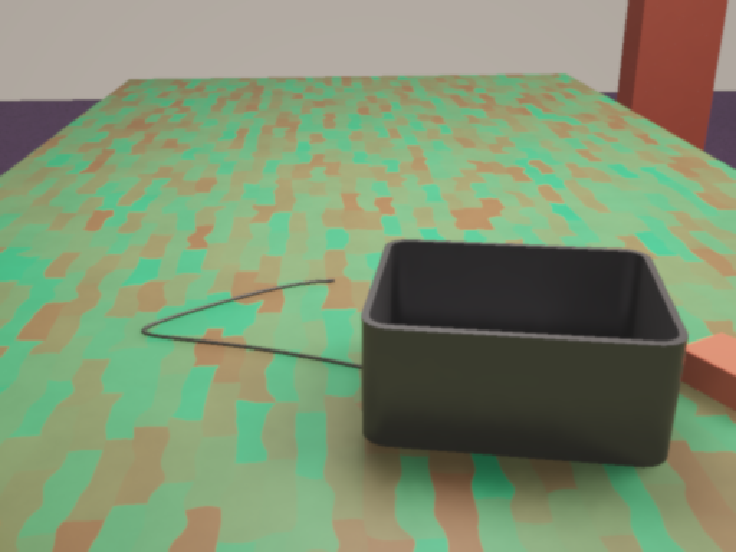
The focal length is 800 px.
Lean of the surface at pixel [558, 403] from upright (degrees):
0
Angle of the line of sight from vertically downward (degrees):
67
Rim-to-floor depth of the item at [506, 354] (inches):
2.8
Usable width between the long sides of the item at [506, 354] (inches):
5.1
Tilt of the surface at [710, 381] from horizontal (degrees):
90
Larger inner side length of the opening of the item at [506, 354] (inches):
6.5
